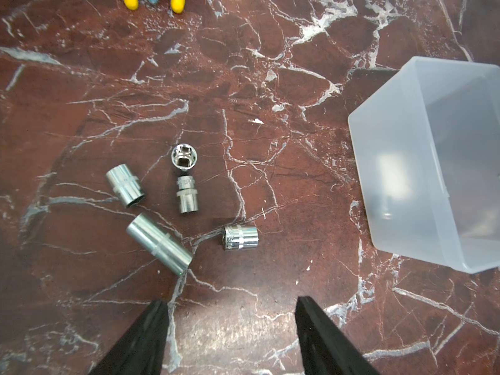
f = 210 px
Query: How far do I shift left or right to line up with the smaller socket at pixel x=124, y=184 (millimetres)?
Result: Left by 72 mm.
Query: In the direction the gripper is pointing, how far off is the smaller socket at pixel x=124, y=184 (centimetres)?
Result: About 6.6 cm.
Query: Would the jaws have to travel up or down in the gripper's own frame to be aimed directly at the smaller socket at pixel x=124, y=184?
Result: Up.
